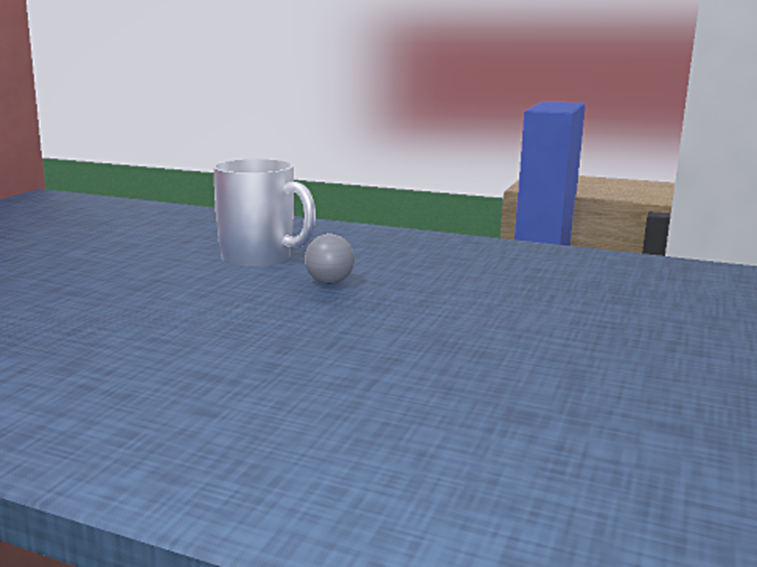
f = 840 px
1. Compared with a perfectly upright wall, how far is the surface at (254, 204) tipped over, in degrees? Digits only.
1
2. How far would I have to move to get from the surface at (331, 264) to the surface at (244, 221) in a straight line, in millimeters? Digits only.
104
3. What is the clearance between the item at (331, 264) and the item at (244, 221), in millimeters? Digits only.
26
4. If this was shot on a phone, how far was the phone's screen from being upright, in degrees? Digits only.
18
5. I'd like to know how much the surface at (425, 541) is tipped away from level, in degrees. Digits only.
0
